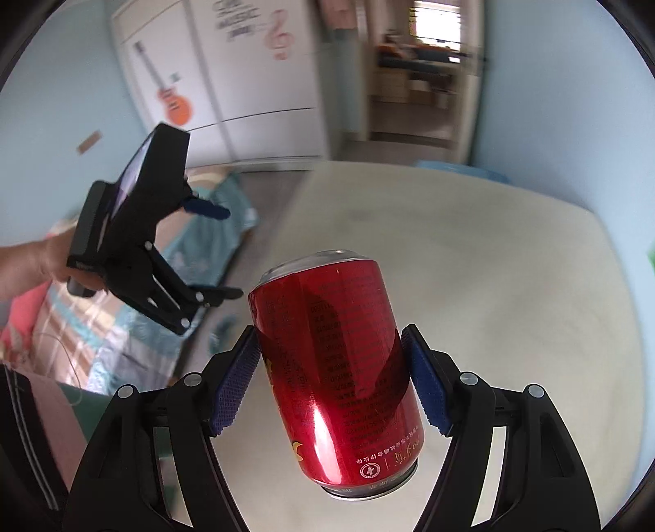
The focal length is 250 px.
Camera-to-spot at pixel (383, 147) range?
~1750 mm.

Can you tell if the spot at pixel (247, 466) is closer to the camera than the spot at pixel (199, 398)? Write 1 for yes and 0 for no.
0

160 mm: is the spot at pixel (461, 300) farther than that from the camera? Write 1 for yes and 0 for no.
1

How far is it from the spot at pixel (199, 398) over to the spot at pixel (383, 147)?
~1981 mm.

Which lies at the greater depth: the spot at pixel (200, 260) or the spot at pixel (351, 425)?
The spot at pixel (200, 260).

